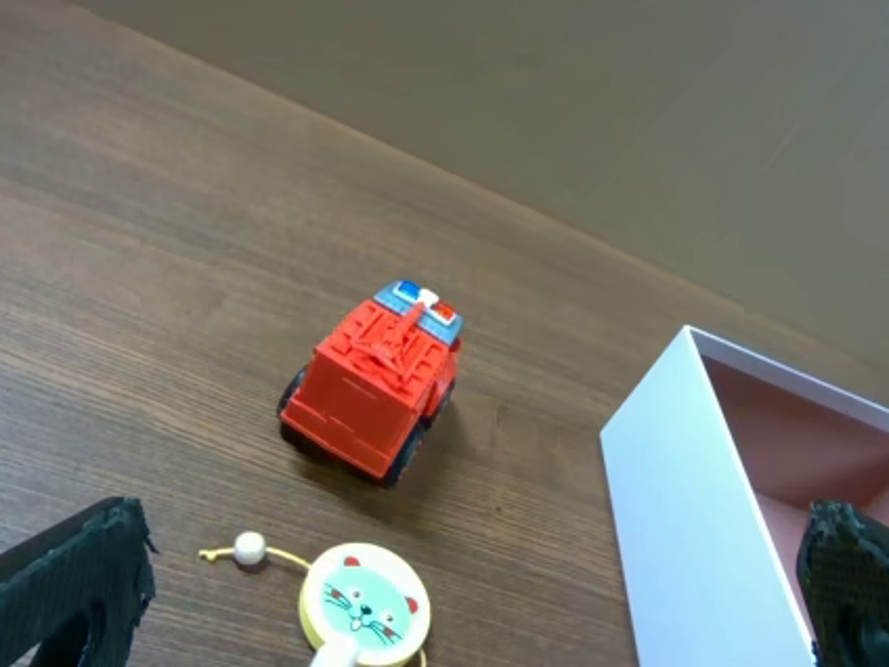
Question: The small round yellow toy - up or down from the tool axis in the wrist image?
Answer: down

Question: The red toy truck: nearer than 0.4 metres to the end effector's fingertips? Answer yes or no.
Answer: yes

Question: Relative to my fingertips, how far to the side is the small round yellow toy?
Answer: left by 0.043 metres

